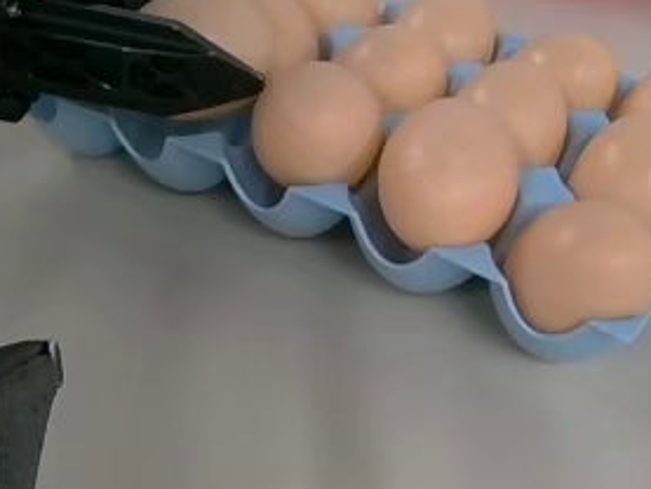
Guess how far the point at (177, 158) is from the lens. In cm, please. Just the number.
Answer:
31.3
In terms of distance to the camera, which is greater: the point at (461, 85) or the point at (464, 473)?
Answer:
point at (461, 85)
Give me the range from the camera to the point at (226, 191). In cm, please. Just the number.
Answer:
33.8
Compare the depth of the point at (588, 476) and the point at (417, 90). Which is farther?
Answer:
point at (417, 90)
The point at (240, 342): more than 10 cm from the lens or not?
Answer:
Yes
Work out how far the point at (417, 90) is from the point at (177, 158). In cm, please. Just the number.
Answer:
8.6
